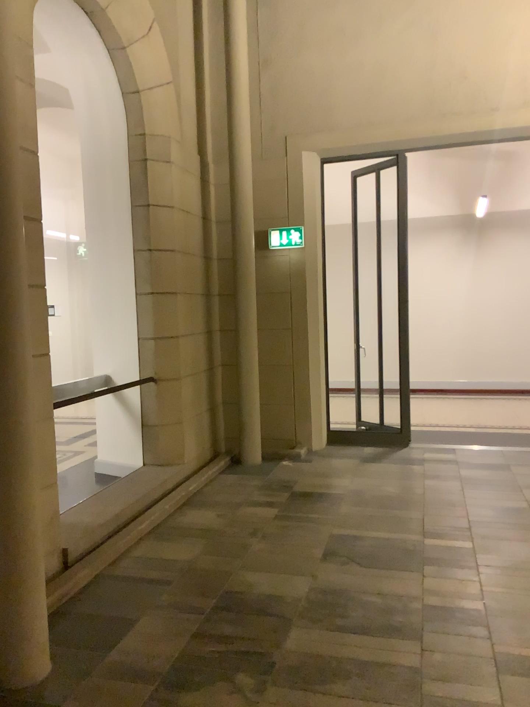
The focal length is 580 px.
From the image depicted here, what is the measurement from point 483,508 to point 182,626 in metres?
2.44

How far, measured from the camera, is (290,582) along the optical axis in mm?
3242

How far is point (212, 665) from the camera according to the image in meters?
2.51

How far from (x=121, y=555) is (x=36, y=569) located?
1.24 m

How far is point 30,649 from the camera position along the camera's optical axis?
2.43 metres

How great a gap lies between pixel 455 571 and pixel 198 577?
57.2 inches

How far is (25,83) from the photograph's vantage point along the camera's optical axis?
239 centimetres

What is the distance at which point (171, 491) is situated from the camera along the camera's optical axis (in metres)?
4.76

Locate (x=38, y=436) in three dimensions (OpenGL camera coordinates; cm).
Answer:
(-95, -38, -246)

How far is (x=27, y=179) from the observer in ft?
7.89

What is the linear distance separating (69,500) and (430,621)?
2885mm

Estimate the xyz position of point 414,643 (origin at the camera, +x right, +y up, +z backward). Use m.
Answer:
(0.67, -1.34, -2.63)

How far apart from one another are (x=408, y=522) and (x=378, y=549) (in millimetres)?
515

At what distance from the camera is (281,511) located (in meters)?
4.38

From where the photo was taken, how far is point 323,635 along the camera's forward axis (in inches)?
107

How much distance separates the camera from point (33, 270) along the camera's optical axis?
243 cm

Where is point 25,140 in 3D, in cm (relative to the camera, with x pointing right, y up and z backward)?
(-98, 84, -240)
